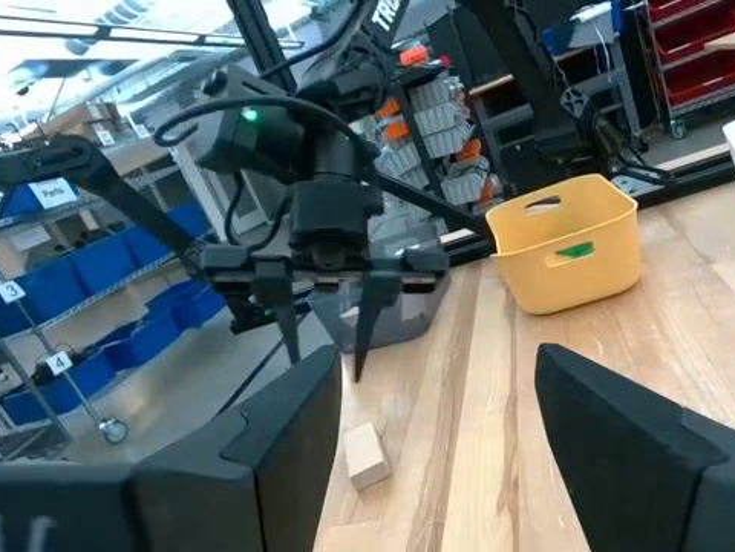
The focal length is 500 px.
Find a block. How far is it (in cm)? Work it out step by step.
Location: (368, 468)
Edge pixels: (347, 463), (381, 450)
Size in pixels = sqrt((381 - 347)^2 + (463 - 450)^2) = 36 px
Physical size: about 2.9 cm
Distance = focal length * physical size / size in pixels = 500 * 2.9 / 36 = 40.3 cm
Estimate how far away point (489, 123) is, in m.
3.21
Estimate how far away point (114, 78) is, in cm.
416.9
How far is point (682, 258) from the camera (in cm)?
49.7
